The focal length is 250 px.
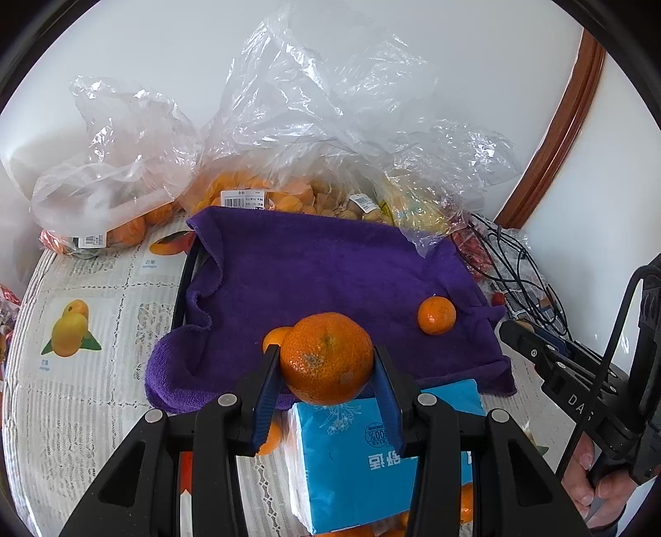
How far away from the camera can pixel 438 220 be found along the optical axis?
24.7 cm

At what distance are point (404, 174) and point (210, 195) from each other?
0.735ft

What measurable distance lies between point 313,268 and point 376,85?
0.21 metres

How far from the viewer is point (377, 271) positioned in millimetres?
308

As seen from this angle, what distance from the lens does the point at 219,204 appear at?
272mm

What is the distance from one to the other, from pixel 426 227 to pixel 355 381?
214mm

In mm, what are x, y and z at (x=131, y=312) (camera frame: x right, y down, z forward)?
(-186, 24, 189)

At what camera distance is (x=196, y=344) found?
0.18 m

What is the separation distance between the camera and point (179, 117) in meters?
0.13

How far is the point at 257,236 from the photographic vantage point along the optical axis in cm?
27.8

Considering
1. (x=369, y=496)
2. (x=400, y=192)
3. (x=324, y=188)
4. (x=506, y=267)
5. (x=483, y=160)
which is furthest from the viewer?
(x=506, y=267)

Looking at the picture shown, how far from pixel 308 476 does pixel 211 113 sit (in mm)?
420

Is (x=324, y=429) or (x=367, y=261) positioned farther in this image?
(x=367, y=261)

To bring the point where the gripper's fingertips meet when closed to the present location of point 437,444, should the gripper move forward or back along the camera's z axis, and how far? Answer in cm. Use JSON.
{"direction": "back", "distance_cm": 7.7}

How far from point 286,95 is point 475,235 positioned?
0.37 metres

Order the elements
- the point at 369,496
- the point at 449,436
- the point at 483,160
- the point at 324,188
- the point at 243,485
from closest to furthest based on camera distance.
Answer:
the point at 449,436 < the point at 369,496 < the point at 243,485 < the point at 483,160 < the point at 324,188

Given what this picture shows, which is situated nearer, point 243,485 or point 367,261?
point 243,485

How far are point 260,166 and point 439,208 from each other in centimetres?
19.5

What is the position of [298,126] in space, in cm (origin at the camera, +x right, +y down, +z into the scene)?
(-1.6, -9.3, 12.5)

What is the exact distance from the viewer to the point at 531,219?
50.2 cm

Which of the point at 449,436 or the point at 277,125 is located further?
the point at 277,125

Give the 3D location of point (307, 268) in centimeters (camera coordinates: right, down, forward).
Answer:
(-2.0, -2.0, 28.0)

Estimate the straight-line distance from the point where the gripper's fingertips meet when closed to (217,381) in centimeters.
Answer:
10.6

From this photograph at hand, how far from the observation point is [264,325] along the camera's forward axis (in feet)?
0.73

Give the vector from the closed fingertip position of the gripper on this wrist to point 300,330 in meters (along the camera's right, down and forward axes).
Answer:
(-0.010, -0.016, -0.024)

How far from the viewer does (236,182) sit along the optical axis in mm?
261

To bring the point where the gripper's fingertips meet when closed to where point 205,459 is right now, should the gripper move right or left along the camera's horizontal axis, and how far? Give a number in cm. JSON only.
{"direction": "left", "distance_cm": 3.0}
